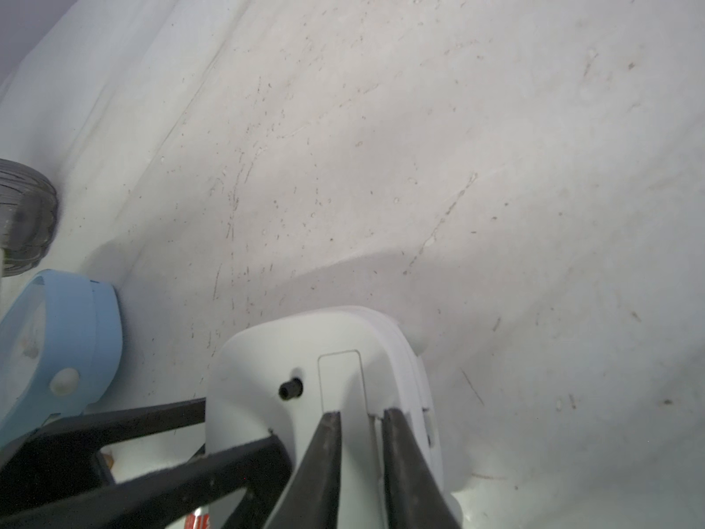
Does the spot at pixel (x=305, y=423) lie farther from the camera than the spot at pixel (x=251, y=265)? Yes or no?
no

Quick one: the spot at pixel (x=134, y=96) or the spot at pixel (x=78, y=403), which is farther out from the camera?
the spot at pixel (x=134, y=96)

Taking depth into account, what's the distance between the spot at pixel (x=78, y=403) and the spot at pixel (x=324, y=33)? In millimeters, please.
about 265 mm

